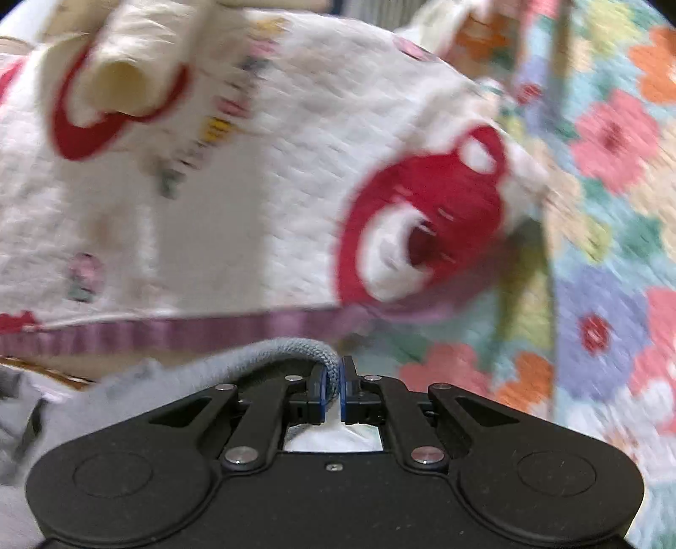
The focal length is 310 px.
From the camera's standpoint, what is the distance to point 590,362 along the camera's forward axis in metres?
0.262

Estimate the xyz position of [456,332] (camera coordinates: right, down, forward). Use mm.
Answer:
(151, 46, 369)

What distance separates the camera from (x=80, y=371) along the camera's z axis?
0.380m

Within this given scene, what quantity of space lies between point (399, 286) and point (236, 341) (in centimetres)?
20.0

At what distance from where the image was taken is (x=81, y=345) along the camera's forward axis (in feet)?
1.177

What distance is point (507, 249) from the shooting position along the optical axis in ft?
1.127

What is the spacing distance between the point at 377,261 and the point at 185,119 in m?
0.273

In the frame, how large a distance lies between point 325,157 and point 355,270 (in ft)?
0.423

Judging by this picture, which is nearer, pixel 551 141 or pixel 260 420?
pixel 260 420

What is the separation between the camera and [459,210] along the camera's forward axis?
0.300 meters

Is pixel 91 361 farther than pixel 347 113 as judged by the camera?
Yes

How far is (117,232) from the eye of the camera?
0.319 metres

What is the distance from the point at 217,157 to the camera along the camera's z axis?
0.308 metres

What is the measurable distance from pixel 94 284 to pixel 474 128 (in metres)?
0.512

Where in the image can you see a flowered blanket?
[613, 211]

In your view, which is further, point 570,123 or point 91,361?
point 91,361

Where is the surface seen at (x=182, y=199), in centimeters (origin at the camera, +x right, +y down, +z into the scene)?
(-17.2, -11.1, 31.7)

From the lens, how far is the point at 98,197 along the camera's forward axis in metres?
0.299
